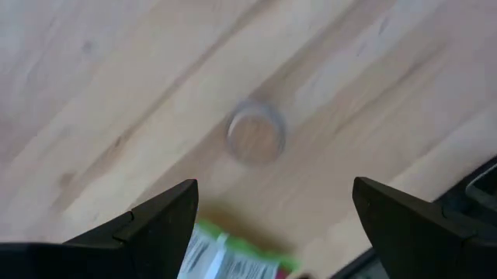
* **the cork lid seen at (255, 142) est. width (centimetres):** 4.8
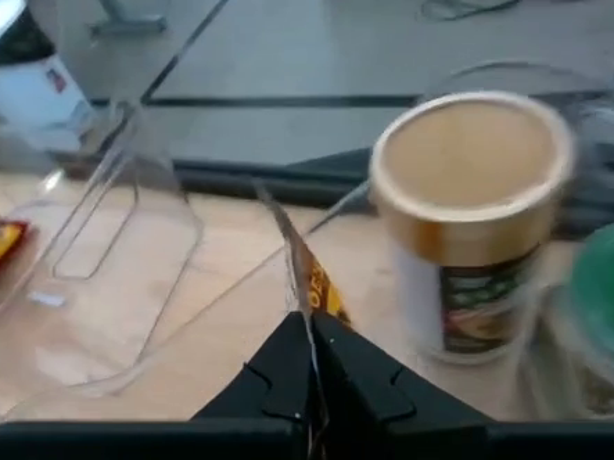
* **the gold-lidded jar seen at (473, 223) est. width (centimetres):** 6.1
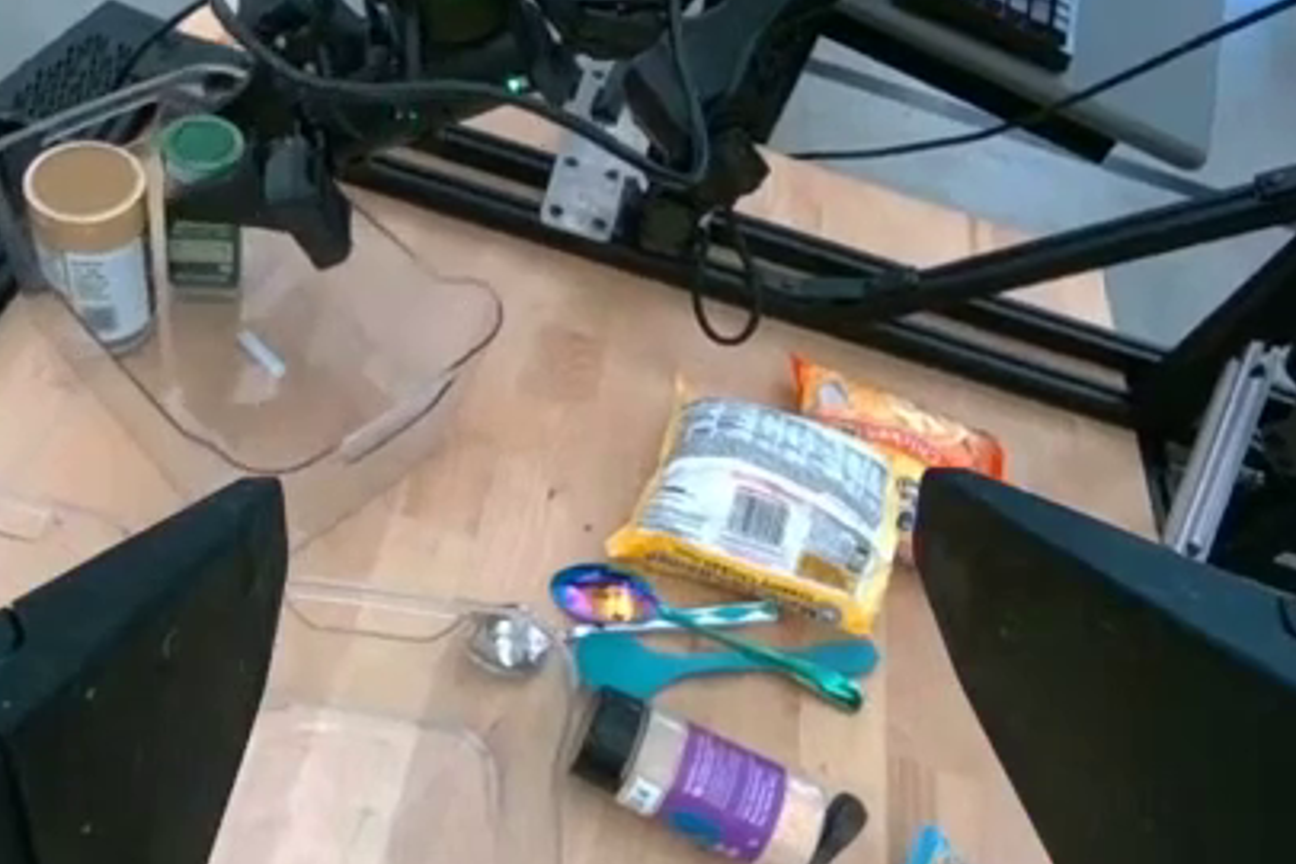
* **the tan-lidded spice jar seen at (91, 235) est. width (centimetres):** 5.6
